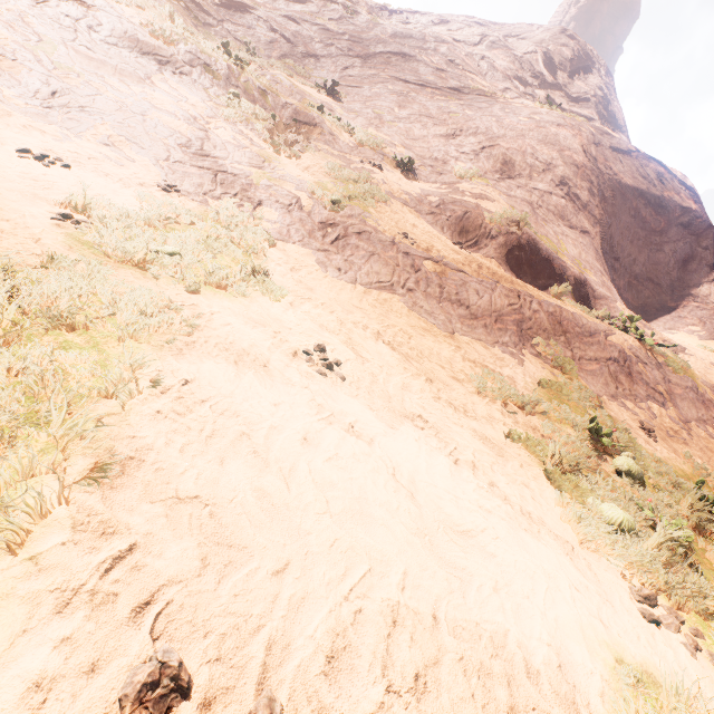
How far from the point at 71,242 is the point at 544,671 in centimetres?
537

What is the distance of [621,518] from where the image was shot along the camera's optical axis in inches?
135

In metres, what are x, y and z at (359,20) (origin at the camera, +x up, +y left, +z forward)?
(23.04, -0.19, 24.45)

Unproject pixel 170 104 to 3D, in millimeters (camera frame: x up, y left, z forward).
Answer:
(5939, 4392, 8391)

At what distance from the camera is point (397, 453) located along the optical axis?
122 inches

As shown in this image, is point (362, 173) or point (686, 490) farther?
point (362, 173)

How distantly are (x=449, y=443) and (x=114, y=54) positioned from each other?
11.8 metres

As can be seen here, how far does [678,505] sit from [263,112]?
12.7m

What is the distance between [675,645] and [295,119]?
11980mm

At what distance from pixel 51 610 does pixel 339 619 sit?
1113 mm

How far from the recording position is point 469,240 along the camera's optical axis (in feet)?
33.5

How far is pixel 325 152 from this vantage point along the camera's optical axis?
1045cm

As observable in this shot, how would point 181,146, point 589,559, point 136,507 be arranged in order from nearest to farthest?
point 136,507
point 589,559
point 181,146

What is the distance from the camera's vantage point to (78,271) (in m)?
3.42

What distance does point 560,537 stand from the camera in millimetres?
3045

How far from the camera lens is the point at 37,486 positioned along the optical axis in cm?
157

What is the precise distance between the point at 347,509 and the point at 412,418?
1.69 m

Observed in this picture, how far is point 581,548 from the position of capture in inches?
120

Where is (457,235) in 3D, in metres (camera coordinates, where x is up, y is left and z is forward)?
(3.45, -2.87, 10.16)

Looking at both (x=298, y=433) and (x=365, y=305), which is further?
(x=365, y=305)

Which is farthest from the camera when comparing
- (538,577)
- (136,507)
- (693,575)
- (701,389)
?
(701,389)

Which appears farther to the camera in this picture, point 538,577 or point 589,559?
point 589,559

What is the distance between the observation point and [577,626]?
2238 mm
